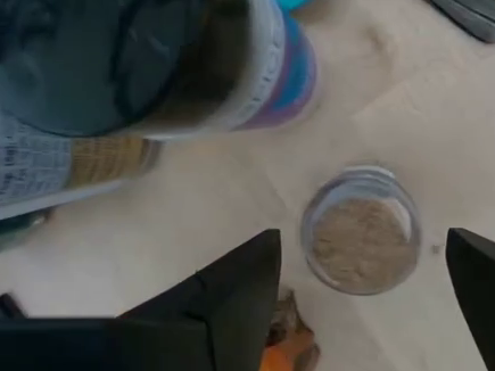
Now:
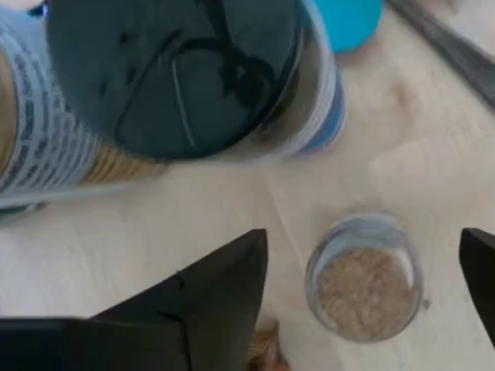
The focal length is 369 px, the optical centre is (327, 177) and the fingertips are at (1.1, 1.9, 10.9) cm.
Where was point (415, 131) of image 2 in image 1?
[396, 74]
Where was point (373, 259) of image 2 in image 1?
[363, 209]
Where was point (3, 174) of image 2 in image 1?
out of view
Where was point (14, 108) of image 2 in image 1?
out of view
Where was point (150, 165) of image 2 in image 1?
[137, 156]
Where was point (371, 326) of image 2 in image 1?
[372, 276]
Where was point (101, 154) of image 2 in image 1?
[79, 151]
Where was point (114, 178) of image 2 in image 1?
[103, 175]
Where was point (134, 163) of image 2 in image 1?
[119, 156]
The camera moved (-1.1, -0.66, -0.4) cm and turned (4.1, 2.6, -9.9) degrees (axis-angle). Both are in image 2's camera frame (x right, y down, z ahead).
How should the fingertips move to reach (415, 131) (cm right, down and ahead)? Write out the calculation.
Match in image 1: (396, 74)
Lens distortion: small
Corrected for the turn = (396, 74) rotated by (-4.1, -2.6, 9.9) degrees = (392, 114)
Parallax in x = 392 − 415 = -23 px
Pixels from centre = 392 − 327 = 65 px
Depth = (focal length × move right − pixels from centre × move ahead) ÷ parallax = (369 × (-1.1) − 65 × (-0.4)) ÷ (-23) = (-405.9 − (-26)) ÷ (-23) = -379.9 ÷ (-23) = 16.5 cm
Right of the camera = (x − centre x) × depth ÷ focal length = (415 − 327) × 16.5 ÷ 369 = 3.9 cm
Down from the camera = (y − centre y) × depth ÷ focal length = (131 − 177) × 16.5 ÷ 369 = -2.1 cm
From the fingertips = (right, down, depth) − fingertips = (3.9, -2.1, 16.5) − (1.1, 1.9, 10.9) = (2.8, -4.0, 5.6) cm
Between the fingers? no
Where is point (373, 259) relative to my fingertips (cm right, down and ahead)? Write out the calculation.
Match in image 1: (363, 209)
Lens distortion: small
Corrected for the turn = (363, 209) rotated by (-4.1, -2.6, 9.9) degrees = (338, 240)
Parallax in x = 338 − 373 = -35 px
Pixels from centre = 338 − 327 = 11 px
Depth = (focal length × move right − pixels from centre × move ahead) ÷ parallax = (369 × (-1.1) − 11 × (-0.4)) ÷ (-35) = (-405.9 − (-4.4)) ÷ (-35) = -401.5 ÷ (-35) = 11.5 cm
Right of the camera = (x − centre x) × depth ÷ focal length = (373 − 327) × 11.5 ÷ 369 = 1.4 cm
Down from the camera = (y − centre y) × depth ÷ focal length = (259 − 177) × 11.5 ÷ 369 = 2.6 cm
From the fingertips = (right, down, depth) − fingertips = (1.4, 2.6, 11.5) − (1.1, 1.9, 10.9) = (0.3, 0.7, 0.6) cm
Between the fingers? yes
